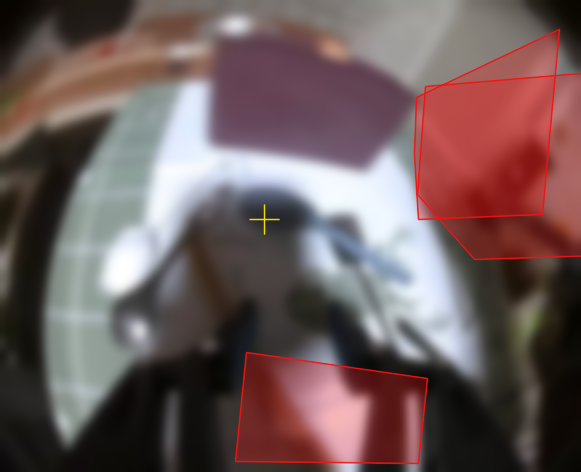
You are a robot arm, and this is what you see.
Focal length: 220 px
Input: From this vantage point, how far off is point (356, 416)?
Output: It's 11.1cm away.
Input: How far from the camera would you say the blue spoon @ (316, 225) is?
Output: That's 17.7cm.
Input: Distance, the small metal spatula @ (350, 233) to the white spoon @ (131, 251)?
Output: I'd say 16.8cm.
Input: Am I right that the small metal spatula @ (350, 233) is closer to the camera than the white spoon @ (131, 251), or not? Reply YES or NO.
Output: NO
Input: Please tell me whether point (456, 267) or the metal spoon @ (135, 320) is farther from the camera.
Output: The more distant is point (456, 267).
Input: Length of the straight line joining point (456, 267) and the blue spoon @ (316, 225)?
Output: Looks like 18.6cm.
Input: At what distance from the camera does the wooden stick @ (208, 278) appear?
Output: Approximately 13.2cm.
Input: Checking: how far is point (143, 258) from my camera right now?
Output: I'd say 12.1cm.
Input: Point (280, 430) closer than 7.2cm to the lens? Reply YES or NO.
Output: NO
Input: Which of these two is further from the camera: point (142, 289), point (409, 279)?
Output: Point (409, 279) is deeper.
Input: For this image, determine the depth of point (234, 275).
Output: Its depth is about 13.9cm.
